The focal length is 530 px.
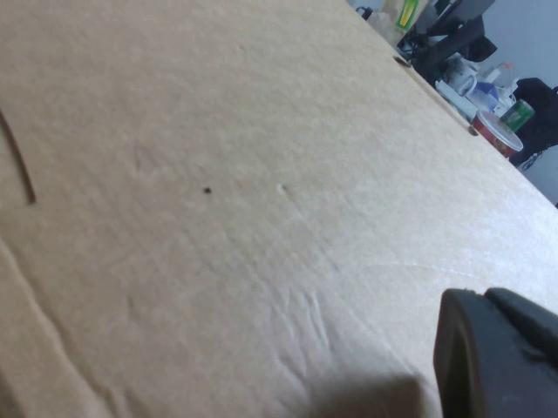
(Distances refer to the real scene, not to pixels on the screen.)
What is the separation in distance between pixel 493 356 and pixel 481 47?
166.0cm

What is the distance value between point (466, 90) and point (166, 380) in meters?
1.646

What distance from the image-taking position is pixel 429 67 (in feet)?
5.122

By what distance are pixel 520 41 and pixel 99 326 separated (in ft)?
6.495

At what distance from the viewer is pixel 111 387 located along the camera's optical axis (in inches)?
3.78

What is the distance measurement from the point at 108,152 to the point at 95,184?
0.013 meters

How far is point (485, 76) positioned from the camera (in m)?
1.755

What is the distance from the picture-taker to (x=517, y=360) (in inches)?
3.32

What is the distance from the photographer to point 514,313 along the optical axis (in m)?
0.101

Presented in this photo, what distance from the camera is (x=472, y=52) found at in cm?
157.2

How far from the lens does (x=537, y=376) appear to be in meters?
0.079

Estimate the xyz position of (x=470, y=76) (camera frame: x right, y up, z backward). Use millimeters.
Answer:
(576, 409, -1564)

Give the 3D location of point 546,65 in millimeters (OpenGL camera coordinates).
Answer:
(899, 495, -1759)

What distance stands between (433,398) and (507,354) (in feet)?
0.173

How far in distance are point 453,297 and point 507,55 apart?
6.361 feet

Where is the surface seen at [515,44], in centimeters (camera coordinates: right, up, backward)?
(81.2, 57.3, -179.0)

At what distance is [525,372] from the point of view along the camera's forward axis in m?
0.081

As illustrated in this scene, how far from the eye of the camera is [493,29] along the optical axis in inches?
71.30
